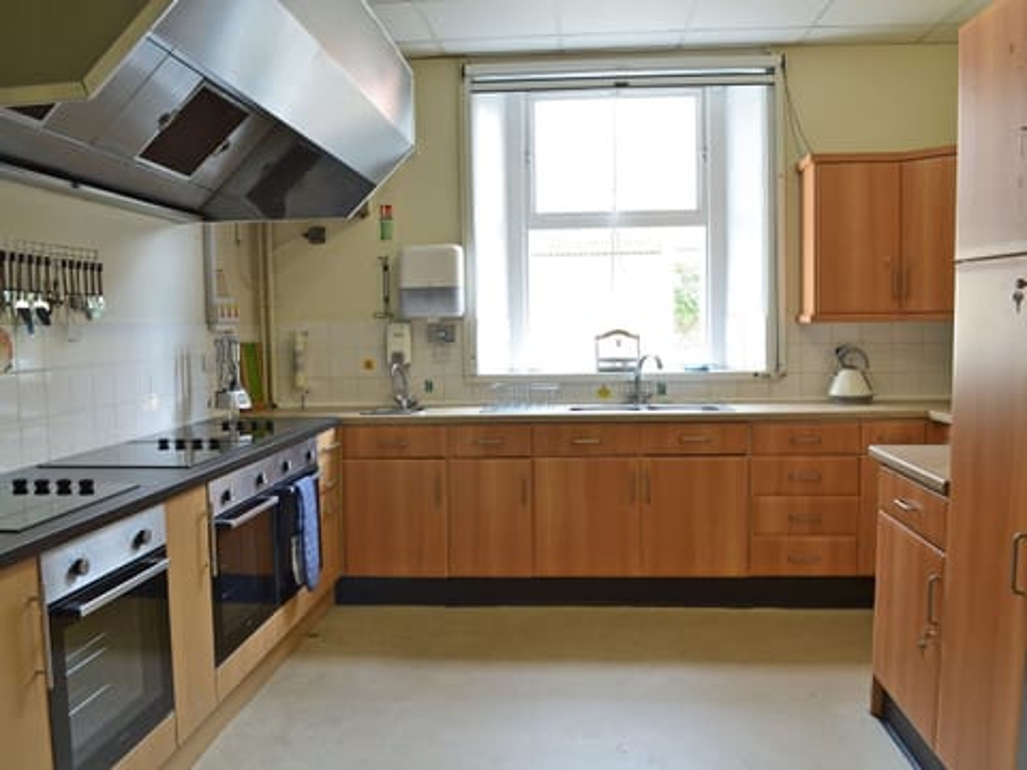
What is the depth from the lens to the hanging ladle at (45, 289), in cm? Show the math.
Edge pixels: (46, 257), (42, 325)
Actual size across the view: about 21.3 cm
Apparent size = sqrt((46 - 42)^2 + (325 - 257)^2) = 68 px
Focal length: about 810 px
Depth = focal length * actual size / apparent size = 810 * 21.3 / 68 = 253.7 cm
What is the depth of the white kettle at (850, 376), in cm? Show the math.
Edge pixels: (850, 343), (850, 402)
Actual size across the view: about 28.9 cm
Apparent size = 402 - 343 = 59 px
Depth = focal length * actual size / apparent size = 810 * 28.9 / 59 = 396.8 cm
